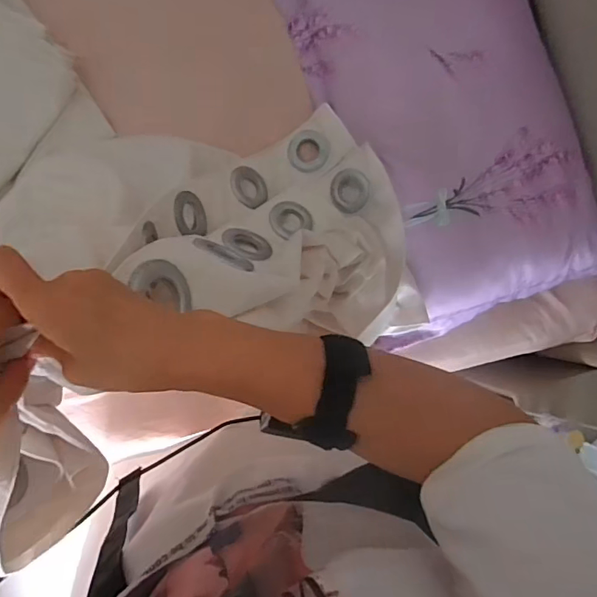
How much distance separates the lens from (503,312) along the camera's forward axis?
87.0cm

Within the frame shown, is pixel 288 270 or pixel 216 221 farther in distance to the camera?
pixel 216 221

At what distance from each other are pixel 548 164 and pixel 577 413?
473mm

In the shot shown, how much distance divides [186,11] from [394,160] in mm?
741

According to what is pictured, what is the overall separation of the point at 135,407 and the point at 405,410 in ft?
2.23

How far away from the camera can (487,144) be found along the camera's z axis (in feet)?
2.59

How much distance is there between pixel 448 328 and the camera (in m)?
0.85

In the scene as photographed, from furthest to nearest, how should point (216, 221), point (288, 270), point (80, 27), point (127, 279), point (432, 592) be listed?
point (80, 27), point (216, 221), point (288, 270), point (127, 279), point (432, 592)

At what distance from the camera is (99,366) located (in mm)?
273

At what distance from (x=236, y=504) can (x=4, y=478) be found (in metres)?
0.17

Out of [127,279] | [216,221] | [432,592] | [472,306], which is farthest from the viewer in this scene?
[472,306]

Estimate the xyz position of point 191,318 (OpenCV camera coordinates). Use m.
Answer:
(-0.063, 0.012, 0.280)

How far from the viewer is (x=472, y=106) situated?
2.563ft

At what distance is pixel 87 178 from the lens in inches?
27.41

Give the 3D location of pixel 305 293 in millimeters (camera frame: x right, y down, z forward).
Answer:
(9, -8, 645)

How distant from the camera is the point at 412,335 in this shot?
2.811 ft

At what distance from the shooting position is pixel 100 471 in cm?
44.3

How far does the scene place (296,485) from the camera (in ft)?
1.29

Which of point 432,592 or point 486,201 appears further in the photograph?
point 486,201

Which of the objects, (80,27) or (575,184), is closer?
(575,184)

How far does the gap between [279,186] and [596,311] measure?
0.60 meters

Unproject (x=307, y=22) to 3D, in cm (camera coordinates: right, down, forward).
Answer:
(1.6, -48.1, 81.8)

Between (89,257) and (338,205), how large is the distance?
0.45m
